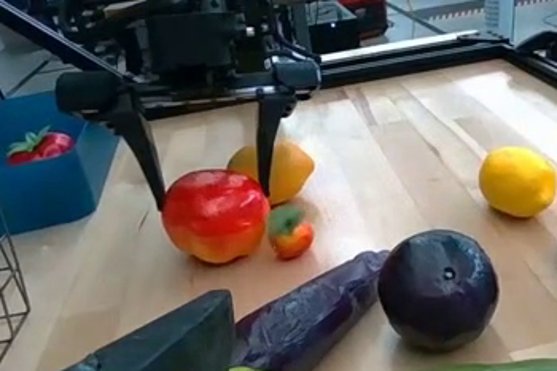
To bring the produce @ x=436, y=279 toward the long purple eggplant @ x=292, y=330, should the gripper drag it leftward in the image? yes
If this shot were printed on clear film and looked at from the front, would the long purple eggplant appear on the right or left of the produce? left
